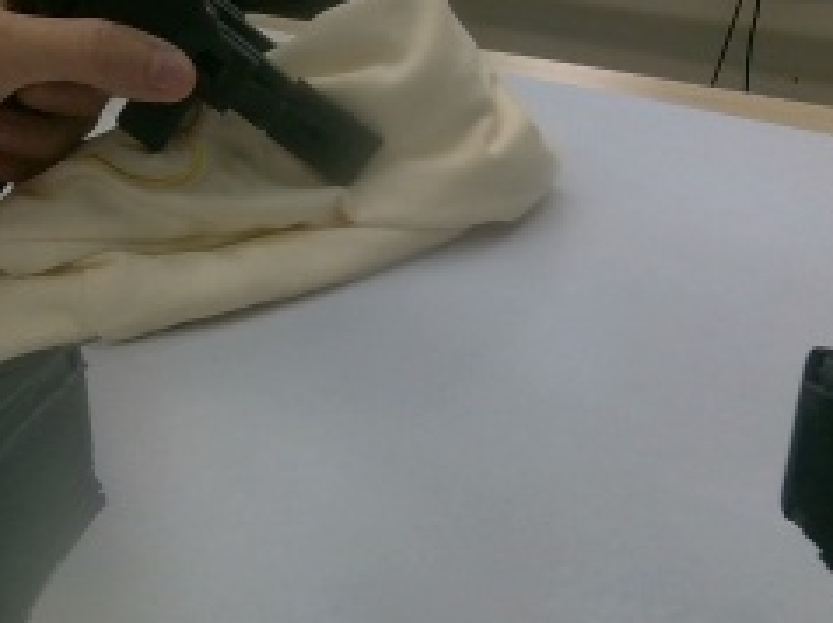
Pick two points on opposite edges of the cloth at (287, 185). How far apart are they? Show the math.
Actual span: about 20.3 cm
Edge pixels: (1, 356), (485, 68)
Span in pixels = sqrt((485 - 1)^2 + (356 - 68)^2) = 563 px
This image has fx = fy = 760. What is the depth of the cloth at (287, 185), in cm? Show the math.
Depth = focal length * actual span / span in pixels = 760 * 20.3 / 563 = 27.4 cm
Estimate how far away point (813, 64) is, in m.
1.301
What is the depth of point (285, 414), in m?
0.226
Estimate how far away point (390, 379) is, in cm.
23.7
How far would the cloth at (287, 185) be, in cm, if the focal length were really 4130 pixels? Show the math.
Depth = focal length * actual span / span in pixels = 4130 * 20.3 / 563 = 148.9 cm
